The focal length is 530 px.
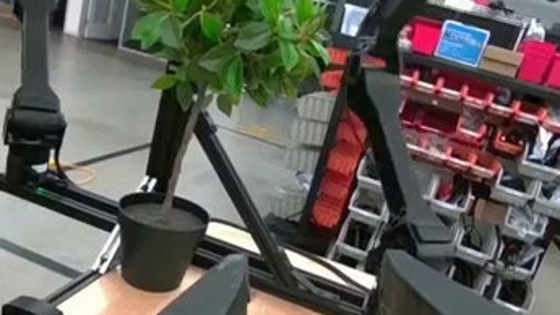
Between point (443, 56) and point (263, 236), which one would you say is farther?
point (443, 56)

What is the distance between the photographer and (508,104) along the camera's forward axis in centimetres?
221.3

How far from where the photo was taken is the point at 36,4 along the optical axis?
70.3 centimetres

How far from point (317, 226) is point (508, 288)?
108.6 cm

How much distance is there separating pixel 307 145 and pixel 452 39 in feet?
3.663

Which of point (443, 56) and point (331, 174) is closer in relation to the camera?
point (443, 56)

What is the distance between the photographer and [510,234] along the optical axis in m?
2.217

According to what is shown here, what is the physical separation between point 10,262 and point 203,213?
1.902m

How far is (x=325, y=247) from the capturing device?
2.929m

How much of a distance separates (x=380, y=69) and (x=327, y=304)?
348mm

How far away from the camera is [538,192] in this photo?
2.137m

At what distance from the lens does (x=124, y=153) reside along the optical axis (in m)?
3.736

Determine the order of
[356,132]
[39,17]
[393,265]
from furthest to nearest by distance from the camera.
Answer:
[356,132]
[39,17]
[393,265]

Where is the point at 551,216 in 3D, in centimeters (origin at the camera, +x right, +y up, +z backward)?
(112.4, -24.8, -216.9)

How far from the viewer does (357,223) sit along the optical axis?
2.854 metres

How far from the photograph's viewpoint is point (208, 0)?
56.0 cm

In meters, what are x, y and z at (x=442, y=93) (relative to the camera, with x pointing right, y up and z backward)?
(0.703, 0.276, -2.291)

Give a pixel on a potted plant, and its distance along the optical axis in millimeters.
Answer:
[216,18], 551 millimeters
